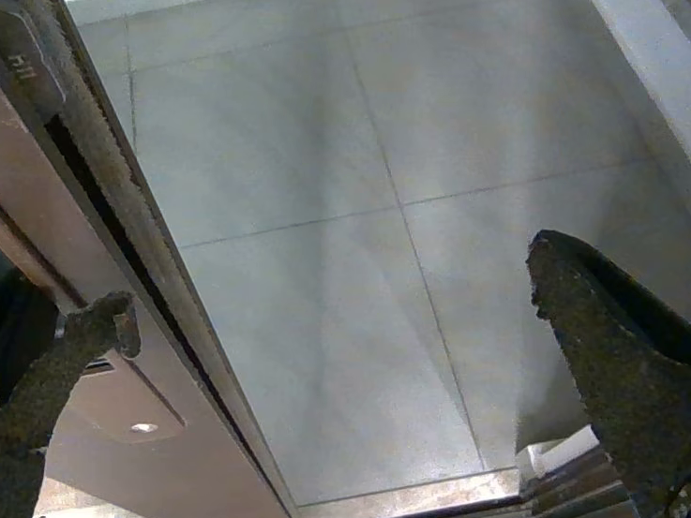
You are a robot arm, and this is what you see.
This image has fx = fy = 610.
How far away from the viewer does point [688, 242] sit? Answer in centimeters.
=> ~145.3 cm.
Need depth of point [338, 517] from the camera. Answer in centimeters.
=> ~117.2 cm.
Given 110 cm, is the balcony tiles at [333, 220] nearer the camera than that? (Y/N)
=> N.
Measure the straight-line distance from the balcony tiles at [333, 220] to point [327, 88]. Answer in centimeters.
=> ~40.3 cm.
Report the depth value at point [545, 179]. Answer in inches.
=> ~59.6 in.
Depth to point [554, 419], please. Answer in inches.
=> ~50.3 in.
